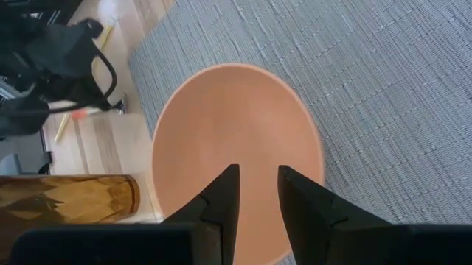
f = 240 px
1. The orange bowl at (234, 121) sits on which side of the fingers, left or right?
Confirmed: left.
2. How far forward must the end effector still travel before its fingertips draw level with the orange bowl? (Unit: cm)
Close to 13.0 centimeters.
